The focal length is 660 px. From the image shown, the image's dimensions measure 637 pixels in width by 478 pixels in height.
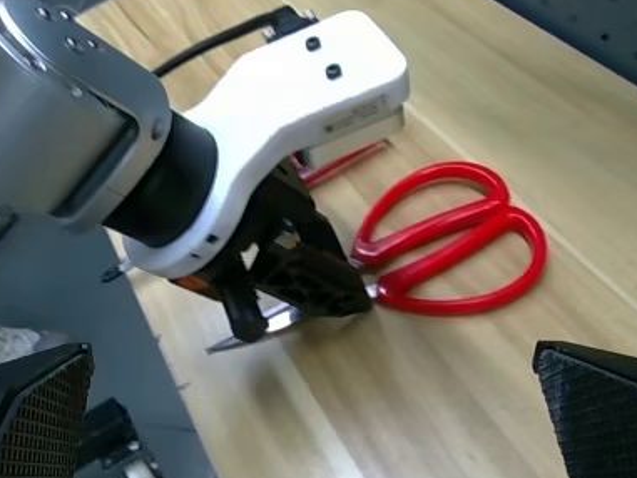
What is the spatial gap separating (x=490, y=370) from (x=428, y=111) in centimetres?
16.8

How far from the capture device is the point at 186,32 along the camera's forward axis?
0.505 m

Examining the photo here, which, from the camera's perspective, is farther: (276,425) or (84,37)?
(276,425)

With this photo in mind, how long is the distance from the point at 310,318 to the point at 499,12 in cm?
24.2

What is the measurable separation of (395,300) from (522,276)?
0.057m

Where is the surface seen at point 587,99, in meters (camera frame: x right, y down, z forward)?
(0.141, -0.073, 0.371)

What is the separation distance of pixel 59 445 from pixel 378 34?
193mm

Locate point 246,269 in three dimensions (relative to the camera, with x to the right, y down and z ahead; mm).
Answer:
(-29, 12, 261)

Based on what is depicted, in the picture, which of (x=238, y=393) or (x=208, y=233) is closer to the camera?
(x=208, y=233)

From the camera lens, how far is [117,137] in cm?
20.6

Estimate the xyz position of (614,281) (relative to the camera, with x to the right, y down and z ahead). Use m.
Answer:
(0.128, 0.019, 0.300)

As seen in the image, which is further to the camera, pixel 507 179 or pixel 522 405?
pixel 507 179

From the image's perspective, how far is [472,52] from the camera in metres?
0.417

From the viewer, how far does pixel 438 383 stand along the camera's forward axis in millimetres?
286

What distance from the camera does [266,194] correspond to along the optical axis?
0.250 meters

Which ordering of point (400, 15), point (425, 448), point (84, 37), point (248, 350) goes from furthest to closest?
point (400, 15)
point (248, 350)
point (425, 448)
point (84, 37)

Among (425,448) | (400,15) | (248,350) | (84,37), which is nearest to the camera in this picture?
(84,37)

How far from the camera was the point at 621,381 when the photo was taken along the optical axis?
84 millimetres

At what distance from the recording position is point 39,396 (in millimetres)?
77

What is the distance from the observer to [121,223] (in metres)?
0.231

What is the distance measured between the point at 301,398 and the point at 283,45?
0.149 m

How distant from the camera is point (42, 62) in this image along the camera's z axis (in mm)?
180

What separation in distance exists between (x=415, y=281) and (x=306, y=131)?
0.385 ft
